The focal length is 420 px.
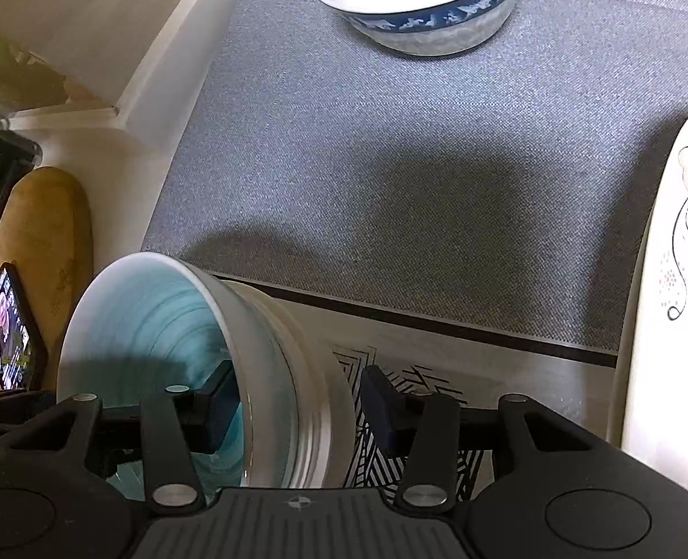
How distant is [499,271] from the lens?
0.554 feet

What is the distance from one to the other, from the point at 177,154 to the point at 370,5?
0.16m

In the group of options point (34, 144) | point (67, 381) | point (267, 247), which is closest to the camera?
point (67, 381)

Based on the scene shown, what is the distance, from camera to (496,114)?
185mm

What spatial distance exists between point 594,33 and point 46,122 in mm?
440

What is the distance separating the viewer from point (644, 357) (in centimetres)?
10.7

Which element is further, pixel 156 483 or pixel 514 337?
pixel 514 337

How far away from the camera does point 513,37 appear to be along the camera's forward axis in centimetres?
18.9

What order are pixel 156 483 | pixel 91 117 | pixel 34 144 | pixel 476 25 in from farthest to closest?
pixel 34 144, pixel 91 117, pixel 476 25, pixel 156 483

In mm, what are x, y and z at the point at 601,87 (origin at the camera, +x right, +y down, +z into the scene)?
(128, -92, 163)

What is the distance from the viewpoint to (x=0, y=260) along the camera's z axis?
1.151ft

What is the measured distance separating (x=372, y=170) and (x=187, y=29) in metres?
0.18

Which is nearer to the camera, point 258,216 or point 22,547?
point 22,547

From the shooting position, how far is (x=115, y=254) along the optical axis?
0.28 m

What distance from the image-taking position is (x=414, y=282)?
0.18 meters

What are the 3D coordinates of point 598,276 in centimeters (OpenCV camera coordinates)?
(10.4, -0.1, 15.0)

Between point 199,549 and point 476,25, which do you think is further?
point 476,25

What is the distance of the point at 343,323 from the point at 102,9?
0.819 feet

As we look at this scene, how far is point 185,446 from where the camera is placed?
69 millimetres

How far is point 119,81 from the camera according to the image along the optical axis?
234mm

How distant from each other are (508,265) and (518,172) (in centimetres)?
4.3

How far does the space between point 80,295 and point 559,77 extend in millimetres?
341

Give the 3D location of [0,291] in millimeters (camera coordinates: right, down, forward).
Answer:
(-331, 13, 310)
